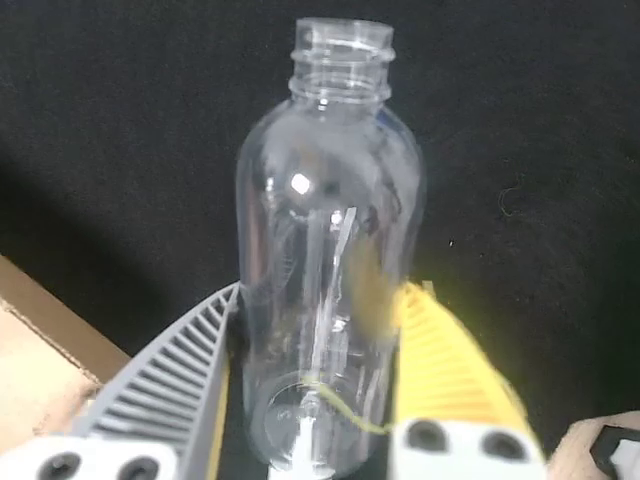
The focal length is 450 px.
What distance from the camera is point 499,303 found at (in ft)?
0.658

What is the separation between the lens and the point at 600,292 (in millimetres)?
202

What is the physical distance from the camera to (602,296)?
0.660ft

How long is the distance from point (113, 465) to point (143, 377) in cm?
2.1

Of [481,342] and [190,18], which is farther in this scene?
[190,18]

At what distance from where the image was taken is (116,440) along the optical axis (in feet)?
0.254

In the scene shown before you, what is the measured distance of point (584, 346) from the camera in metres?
0.196

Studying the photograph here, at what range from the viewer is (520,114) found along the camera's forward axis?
8.78 inches

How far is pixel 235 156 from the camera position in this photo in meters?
0.217

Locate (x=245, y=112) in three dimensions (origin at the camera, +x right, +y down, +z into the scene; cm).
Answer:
(-3.1, -5.9, 22.2)

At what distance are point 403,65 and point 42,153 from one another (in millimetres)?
181

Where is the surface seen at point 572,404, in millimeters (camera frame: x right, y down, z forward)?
(110, 71, 190)

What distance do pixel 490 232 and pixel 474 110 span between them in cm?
6.2

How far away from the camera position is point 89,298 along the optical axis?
0.658ft

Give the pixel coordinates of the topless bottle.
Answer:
(329, 220)

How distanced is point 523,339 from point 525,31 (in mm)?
155
